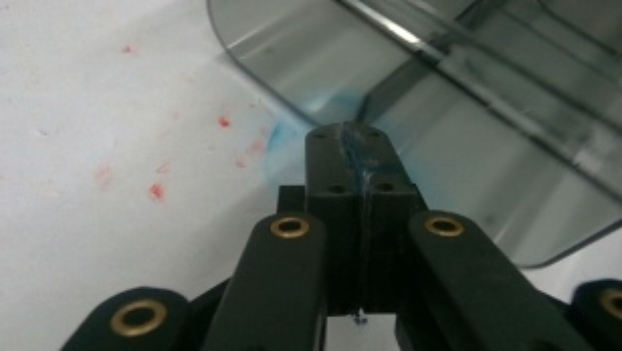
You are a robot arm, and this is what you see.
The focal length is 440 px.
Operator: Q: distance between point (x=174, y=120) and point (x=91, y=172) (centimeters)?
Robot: 2.7
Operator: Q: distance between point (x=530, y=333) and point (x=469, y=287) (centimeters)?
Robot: 1.0
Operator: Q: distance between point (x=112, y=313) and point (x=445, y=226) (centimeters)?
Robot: 5.5
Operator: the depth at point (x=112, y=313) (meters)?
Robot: 0.062
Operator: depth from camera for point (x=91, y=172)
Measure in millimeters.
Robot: 118
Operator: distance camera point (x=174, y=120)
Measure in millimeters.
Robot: 131
